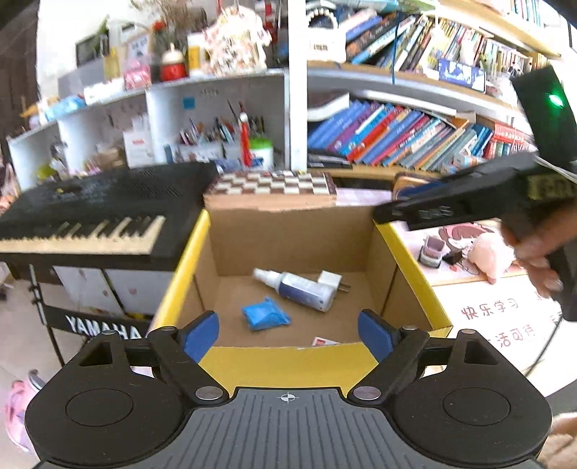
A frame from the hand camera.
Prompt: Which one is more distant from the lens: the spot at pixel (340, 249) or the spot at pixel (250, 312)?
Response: The spot at pixel (340, 249).

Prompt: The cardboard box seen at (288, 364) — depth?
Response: 19 centimetres.

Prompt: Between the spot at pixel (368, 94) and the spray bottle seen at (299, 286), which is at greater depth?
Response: The spot at pixel (368, 94).

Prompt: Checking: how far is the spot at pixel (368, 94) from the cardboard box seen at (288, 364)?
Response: 67 centimetres.

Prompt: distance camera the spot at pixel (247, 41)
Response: 47 centimetres.

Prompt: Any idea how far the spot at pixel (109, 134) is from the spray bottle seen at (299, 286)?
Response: 104 centimetres.

